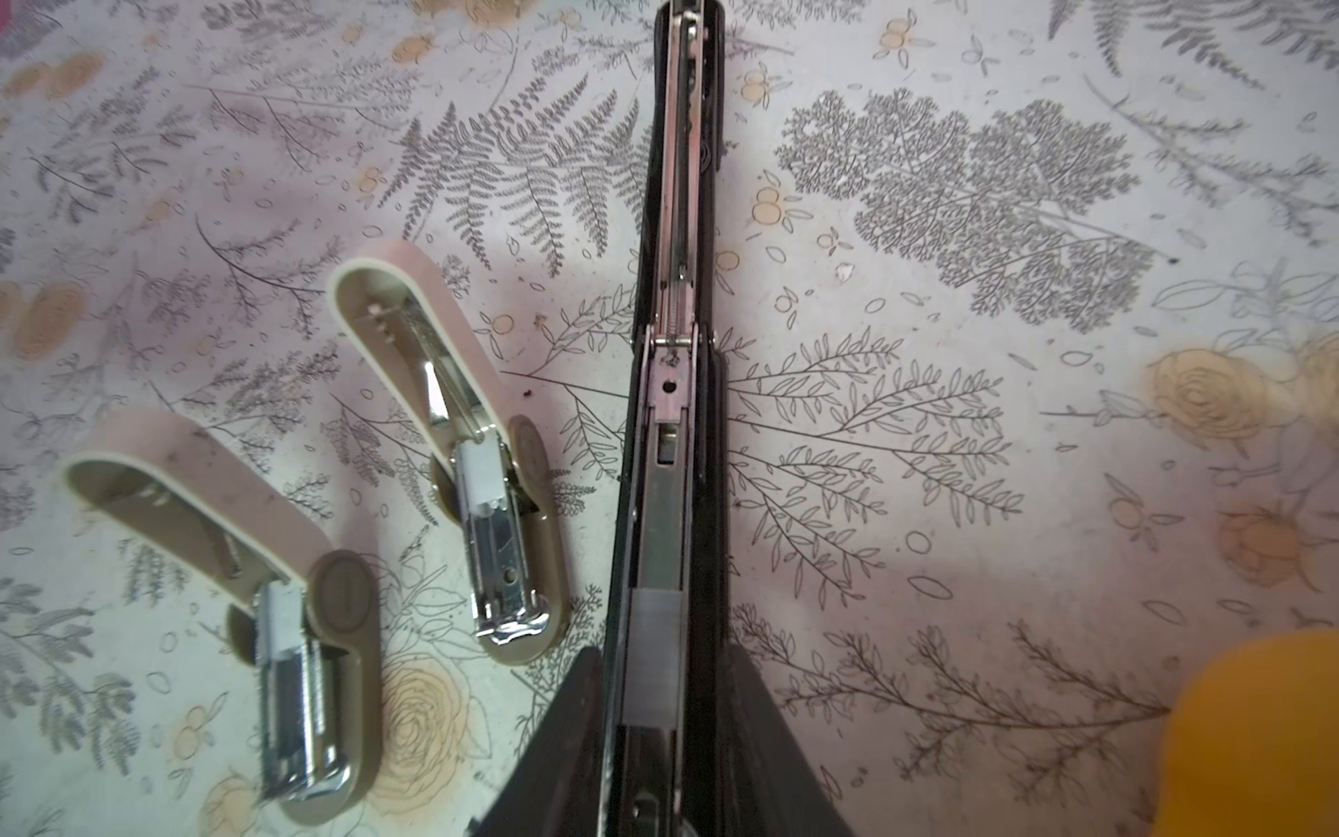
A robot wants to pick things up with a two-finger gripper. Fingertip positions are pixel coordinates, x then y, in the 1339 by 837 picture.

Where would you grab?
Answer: [[370, 385], [506, 356]]

